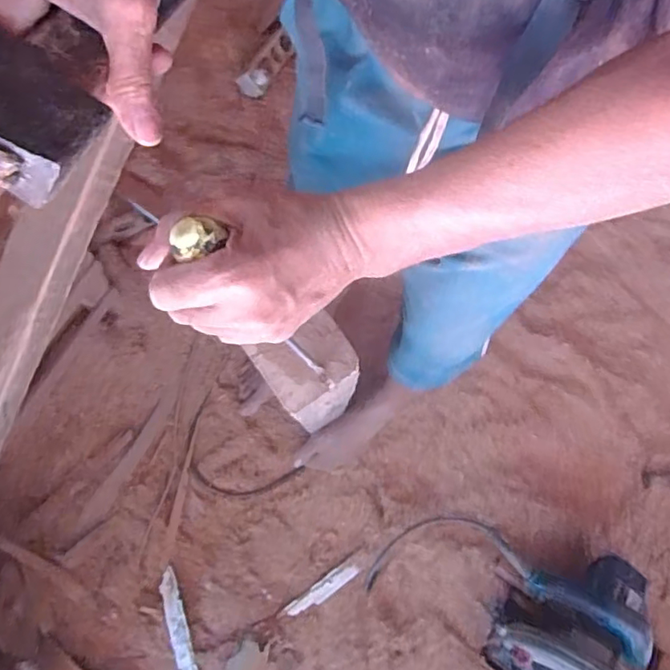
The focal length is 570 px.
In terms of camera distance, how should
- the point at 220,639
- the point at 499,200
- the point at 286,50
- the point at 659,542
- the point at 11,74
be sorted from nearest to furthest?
the point at 11,74, the point at 499,200, the point at 220,639, the point at 659,542, the point at 286,50

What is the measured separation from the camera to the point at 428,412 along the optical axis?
104.9 cm

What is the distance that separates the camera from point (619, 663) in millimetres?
753

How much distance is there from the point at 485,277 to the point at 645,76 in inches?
11.99

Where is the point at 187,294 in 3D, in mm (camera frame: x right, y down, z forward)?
(-78, -22, 298)

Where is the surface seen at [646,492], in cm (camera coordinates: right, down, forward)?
(51.5, 25.8, 97.8)

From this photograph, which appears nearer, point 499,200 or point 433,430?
point 499,200

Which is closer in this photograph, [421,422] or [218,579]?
[218,579]

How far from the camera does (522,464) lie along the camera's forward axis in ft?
3.262

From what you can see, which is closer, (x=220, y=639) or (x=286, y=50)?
(x=220, y=639)

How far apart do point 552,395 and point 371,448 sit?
338 millimetres

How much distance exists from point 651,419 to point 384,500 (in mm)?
495

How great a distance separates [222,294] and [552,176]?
175 millimetres

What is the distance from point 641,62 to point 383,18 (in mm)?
182

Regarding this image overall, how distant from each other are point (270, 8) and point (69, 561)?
3.747ft

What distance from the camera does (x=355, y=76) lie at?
490 millimetres

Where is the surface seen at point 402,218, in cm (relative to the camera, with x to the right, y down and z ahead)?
(3.6, -6.3, 30.6)

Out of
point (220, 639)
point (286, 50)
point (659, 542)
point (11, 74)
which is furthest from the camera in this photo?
point (286, 50)

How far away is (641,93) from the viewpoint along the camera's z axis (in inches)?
9.72

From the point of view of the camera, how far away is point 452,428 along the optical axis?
103.6 centimetres

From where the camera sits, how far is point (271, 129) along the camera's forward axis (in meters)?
1.187

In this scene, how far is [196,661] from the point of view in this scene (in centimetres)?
84.1

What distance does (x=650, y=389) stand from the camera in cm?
106.6
